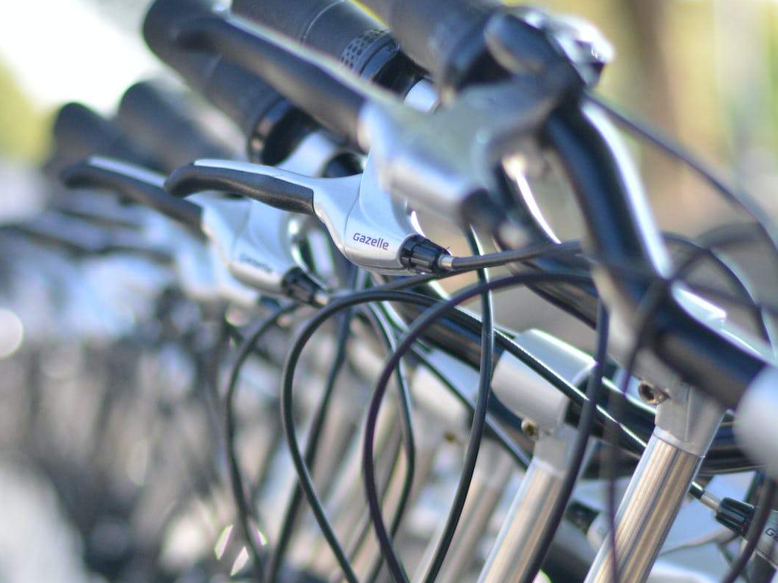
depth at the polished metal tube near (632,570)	74.6 centimeters
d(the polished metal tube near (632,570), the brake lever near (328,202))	21.4 centimeters
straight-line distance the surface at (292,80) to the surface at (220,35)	5.0 centimeters
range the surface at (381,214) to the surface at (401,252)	2.5 centimeters
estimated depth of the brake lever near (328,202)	82.6 centimeters
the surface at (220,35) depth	82.8 centimeters
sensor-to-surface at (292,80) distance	79.8 centimeters
